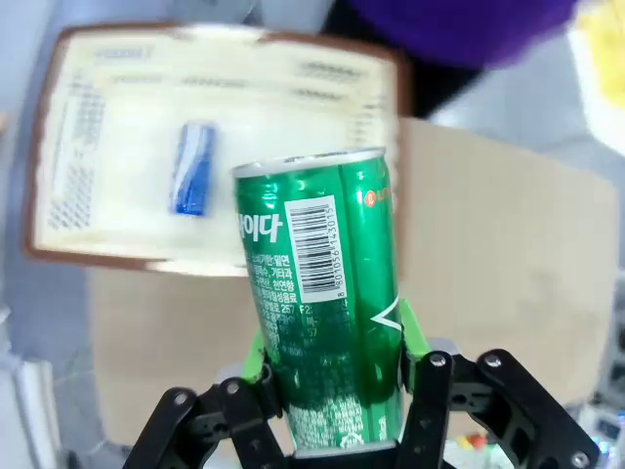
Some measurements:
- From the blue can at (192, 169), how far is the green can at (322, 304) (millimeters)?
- 444 mm.
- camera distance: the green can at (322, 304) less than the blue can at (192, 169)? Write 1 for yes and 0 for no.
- 1
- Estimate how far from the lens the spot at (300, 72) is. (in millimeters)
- 400 mm.
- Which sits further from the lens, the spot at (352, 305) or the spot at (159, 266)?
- The spot at (159, 266).
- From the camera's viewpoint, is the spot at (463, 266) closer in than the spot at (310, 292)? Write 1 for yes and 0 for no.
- 0
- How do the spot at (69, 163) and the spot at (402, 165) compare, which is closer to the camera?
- The spot at (69, 163).
